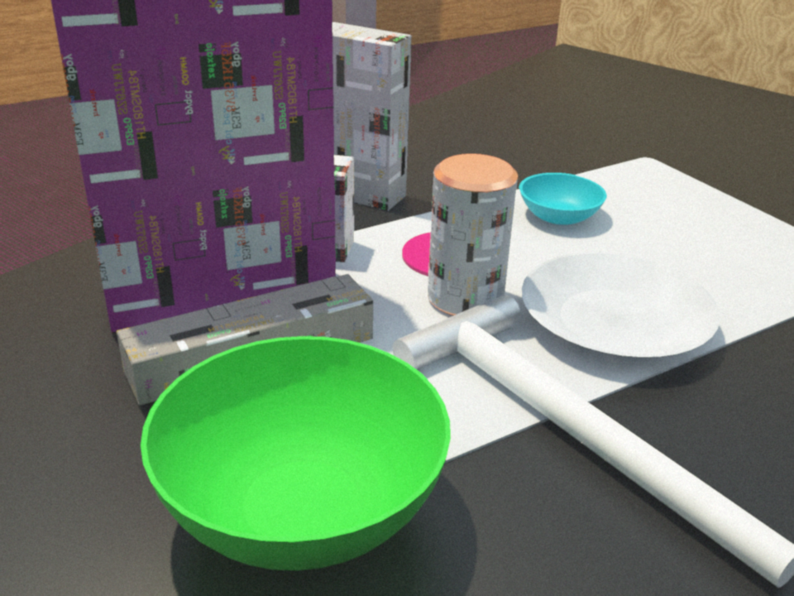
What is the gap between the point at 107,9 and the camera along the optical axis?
0.567 meters

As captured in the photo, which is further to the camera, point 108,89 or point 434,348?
point 434,348

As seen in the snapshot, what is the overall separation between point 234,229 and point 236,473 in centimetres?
21.2

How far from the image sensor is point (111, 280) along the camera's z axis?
667 millimetres

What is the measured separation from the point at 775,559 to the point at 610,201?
1.640 ft

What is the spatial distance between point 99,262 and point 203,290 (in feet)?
0.277

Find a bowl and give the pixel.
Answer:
[296, 450]

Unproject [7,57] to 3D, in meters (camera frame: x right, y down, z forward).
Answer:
(-1.419, -0.874, 3.151)

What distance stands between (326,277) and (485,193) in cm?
16.1

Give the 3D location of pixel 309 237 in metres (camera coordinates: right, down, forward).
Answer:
(-0.071, -0.049, 0.709)

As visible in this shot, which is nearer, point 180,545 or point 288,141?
point 180,545

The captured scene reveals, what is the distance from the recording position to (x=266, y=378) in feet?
1.893

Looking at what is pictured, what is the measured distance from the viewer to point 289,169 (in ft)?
2.201

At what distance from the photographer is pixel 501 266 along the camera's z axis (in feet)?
2.309

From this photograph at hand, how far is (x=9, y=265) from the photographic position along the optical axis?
2.243 metres

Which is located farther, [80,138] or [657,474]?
[80,138]

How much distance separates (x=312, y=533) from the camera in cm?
51.5

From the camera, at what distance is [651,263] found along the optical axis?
764 mm
